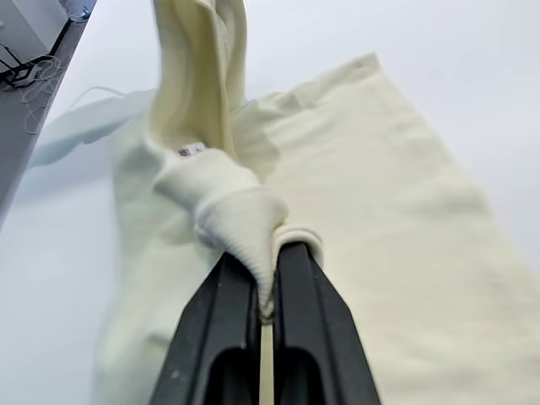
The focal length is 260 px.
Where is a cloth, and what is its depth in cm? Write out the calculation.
Pixel: (336, 155)
Endpoints: (117, 202), (486, 202)
Apparent span = 486 - 117 = 369 px
True span: about 27.7 cm
Distance from the camera = focal length * true span / apparent span = 260 * 27.7 / 369 = 19.5 cm
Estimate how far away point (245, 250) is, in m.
0.07
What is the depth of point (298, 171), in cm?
20.5
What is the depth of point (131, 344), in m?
0.16
